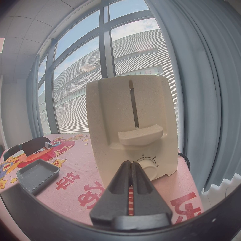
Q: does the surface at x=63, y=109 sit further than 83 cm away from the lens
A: Yes
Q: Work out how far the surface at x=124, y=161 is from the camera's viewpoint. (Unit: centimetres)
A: 9.7 cm
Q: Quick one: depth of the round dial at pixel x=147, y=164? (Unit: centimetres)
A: 9.1 cm
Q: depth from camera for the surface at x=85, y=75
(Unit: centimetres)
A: 95.3 cm
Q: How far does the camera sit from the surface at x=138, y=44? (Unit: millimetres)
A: 634 mm
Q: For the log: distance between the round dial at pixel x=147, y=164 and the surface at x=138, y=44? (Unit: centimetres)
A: 100.2 cm
